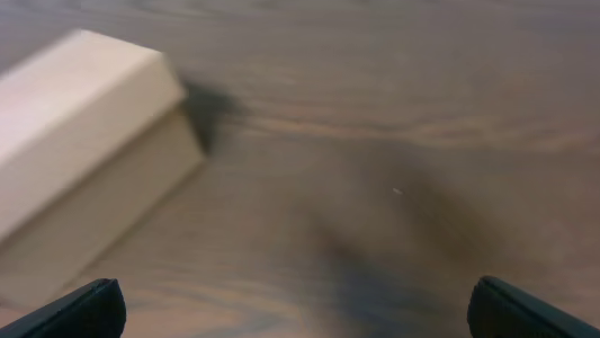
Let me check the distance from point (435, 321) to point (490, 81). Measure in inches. 11.0 in
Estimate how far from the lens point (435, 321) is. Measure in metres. 0.274 m
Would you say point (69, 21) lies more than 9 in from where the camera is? yes
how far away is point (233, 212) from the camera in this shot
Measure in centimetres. 33.5 cm
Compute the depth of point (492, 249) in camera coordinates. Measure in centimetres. 30.5 cm
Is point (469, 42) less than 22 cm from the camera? no
